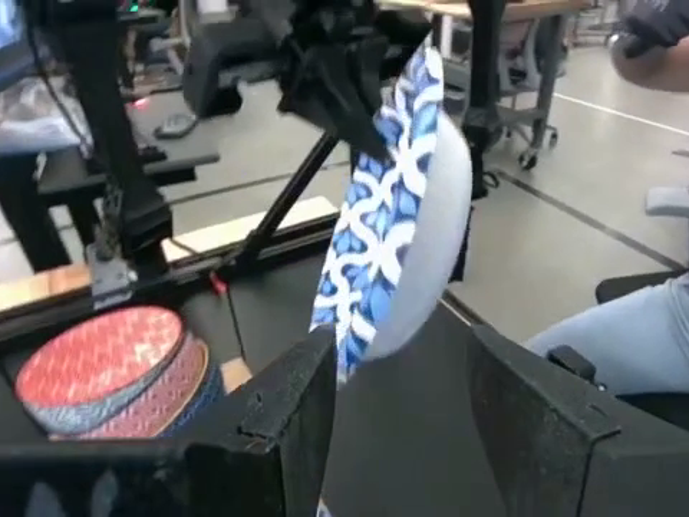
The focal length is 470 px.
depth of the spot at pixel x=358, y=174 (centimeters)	32
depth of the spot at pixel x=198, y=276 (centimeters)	72
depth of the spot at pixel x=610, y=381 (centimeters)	90
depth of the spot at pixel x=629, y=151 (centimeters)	318
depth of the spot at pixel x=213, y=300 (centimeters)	69
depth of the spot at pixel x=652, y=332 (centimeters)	85
